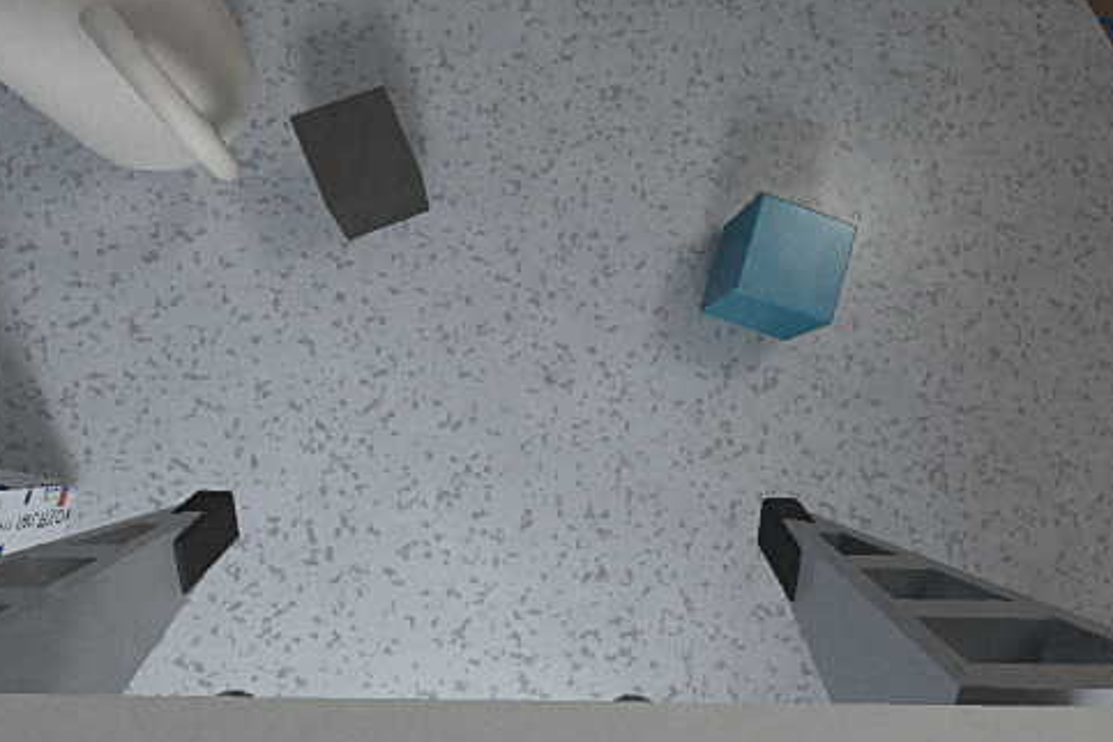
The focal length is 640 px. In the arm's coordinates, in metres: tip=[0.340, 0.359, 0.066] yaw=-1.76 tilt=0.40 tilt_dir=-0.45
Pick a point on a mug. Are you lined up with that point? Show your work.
Mug: pixel (77, 81)
Spot straight below the gripper: (490, 480)
Offset right in the picture ≈ -0.128 m
Offset up in the picture ≈ 0.122 m
Picture right, in the arm's axes = (cos(yaw), sin(yaw)) = (cos(-1.76), sin(-1.76)) = (-0.188, -0.982)
Picture up, in the arm's axes = (-sin(yaw), cos(yaw)) = (0.982, -0.188)
Move = offset right · picture right + offset up · picture up = -0.128 · (-0.188, -0.982) + 0.122 · (0.982, -0.188) = (0.144, 0.103) m
Target = tip + move = (0.340, 0.359) + (0.144, 0.103) = (0.484, 0.462) m
Distance to move = √(0.144² + 0.103²) = 0.177 m
Lined up (within 0.02 m)? 0.177 ≥ 0.02, so no
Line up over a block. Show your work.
Block: pixel (362, 162)
Spot straight below the gripper: (490, 480)
Offset right in the picture ≈ -0.048 m
Offset up in the picture ≈ 0.114 m
Picture right, in the arm's axes = (cos(yaw), sin(yaw)) = (cos(-1.76), sin(-1.76)) = (-0.188, -0.982)
Picture up, in the arm's axes = (-sin(yaw), cos(yaw)) = (0.982, -0.188)
Move = offset right · picture right + offset up · picture up = -0.048 · (-0.188, -0.982) + 0.114 · (0.982, -0.188) = (0.121, 0.026) m
Target = tip + move = (0.340, 0.359) + (0.121, 0.026) = (0.461, 0.385) m
Distance to move = √(0.121² + 0.026²) = 0.124 m
Lined up to begin with (within 0.02 m)? 0.124 ≥ 0.02, so no
